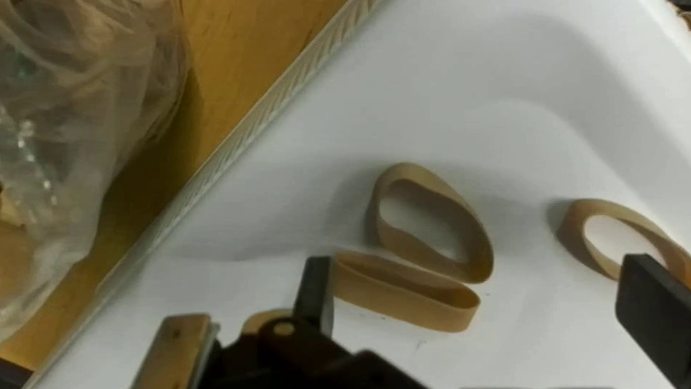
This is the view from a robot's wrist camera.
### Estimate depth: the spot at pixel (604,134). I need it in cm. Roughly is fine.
17 centimetres

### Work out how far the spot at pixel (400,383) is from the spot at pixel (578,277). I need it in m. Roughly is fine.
0.13 metres

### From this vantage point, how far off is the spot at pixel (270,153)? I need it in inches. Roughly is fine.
7 inches

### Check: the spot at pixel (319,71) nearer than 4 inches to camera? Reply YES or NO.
NO

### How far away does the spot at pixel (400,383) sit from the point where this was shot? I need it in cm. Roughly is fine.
9 centimetres

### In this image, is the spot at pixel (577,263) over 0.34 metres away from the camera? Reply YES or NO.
NO

